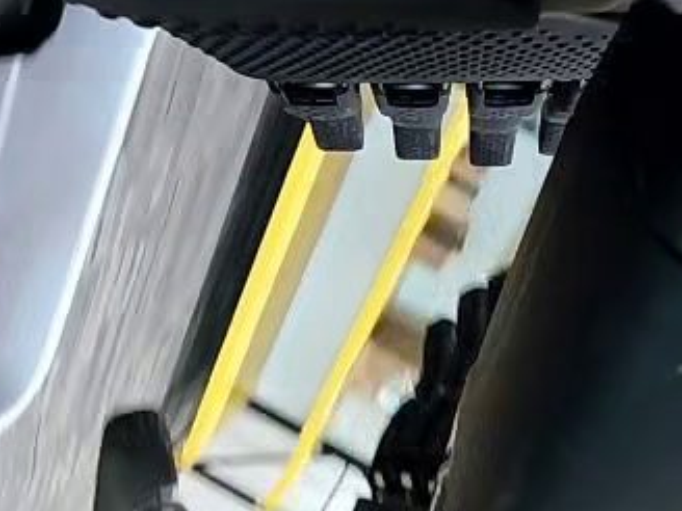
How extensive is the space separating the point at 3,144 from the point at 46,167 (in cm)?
3.2

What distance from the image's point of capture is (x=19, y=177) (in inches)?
21.12

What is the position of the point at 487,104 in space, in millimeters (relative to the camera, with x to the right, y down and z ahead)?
(32, -33, 135)

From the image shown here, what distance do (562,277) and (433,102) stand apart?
0.306 feet

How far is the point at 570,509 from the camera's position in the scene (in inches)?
2.48

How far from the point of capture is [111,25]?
471 millimetres

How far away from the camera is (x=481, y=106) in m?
0.14

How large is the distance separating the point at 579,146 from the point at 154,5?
44 millimetres

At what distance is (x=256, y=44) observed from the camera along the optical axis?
0.09 meters

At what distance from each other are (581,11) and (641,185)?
0.055 ft

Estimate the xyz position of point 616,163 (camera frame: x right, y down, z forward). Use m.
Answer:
(0.023, -0.008, 0.049)

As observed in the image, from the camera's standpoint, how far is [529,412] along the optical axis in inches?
2.46

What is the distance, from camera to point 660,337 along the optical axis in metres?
0.05

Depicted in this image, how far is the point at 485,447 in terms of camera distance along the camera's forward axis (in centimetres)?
7.0

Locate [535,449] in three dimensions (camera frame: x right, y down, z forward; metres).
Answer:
(0.020, 0.020, 0.063)

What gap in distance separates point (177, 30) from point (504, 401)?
0.06 meters

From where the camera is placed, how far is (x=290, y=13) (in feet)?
0.20
